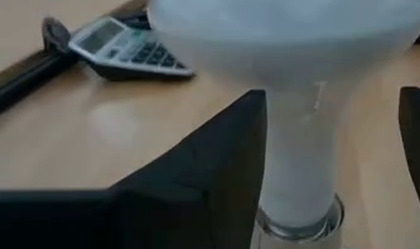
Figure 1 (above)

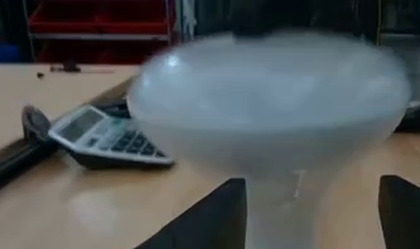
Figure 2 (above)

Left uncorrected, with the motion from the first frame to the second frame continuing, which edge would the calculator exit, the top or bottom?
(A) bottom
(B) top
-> (A)
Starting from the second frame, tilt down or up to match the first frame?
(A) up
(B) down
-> (B)
